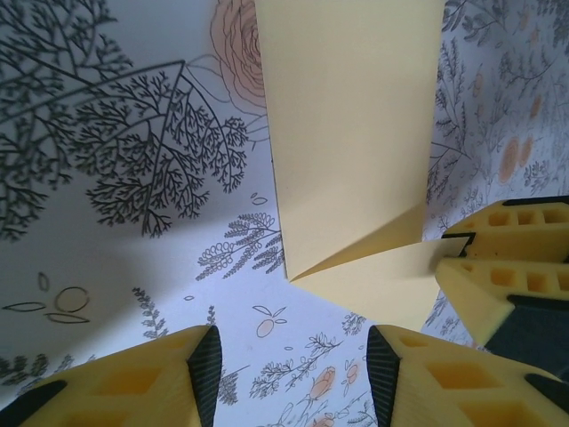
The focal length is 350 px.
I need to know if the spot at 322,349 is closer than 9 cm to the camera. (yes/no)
no
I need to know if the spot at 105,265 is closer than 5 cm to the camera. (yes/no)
no
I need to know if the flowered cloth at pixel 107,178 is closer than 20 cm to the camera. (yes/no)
yes
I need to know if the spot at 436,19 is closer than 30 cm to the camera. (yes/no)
yes
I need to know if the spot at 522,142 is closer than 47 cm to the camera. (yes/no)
yes
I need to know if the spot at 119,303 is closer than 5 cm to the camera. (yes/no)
no
